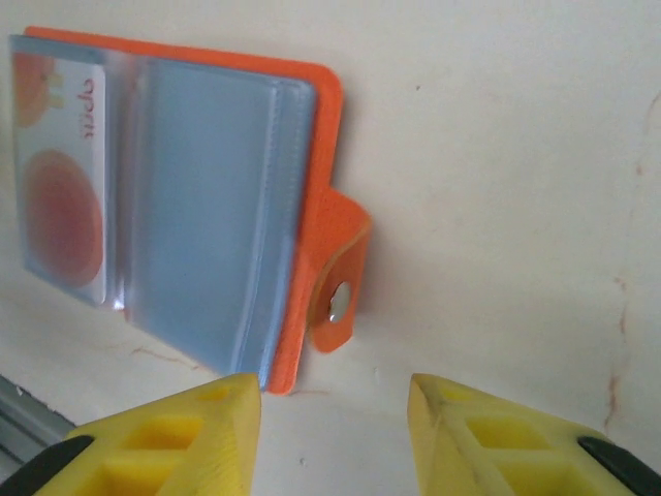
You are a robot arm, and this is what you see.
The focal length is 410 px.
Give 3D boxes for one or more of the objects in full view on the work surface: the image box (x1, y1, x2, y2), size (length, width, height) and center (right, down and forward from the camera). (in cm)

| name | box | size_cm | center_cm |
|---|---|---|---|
| orange card holder | [25, 27, 372, 395] | [16.1, 7.8, 2.9] | [-4.1, -3.6, 11.7] |

